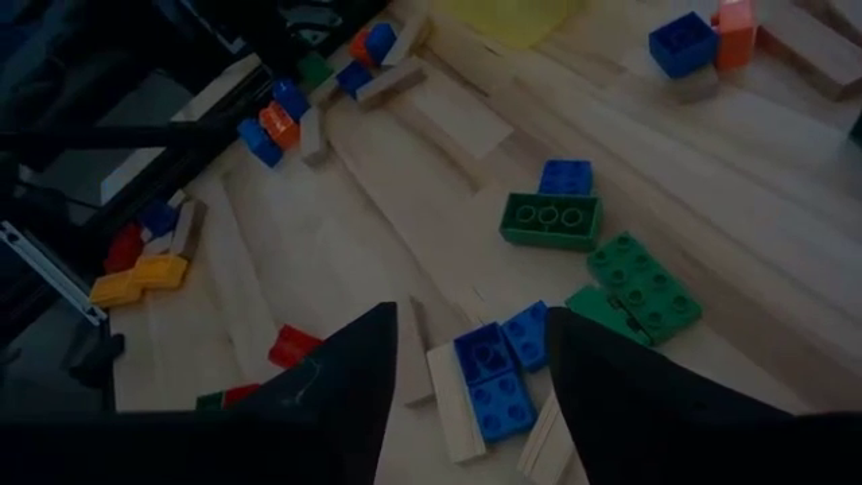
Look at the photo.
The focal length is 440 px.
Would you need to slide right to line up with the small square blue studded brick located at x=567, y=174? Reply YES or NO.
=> YES
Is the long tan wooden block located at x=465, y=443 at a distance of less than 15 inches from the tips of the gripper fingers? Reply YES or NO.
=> YES
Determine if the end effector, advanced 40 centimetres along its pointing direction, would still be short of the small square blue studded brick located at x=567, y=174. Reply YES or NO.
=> NO
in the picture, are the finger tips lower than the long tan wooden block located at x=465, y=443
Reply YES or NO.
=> NO
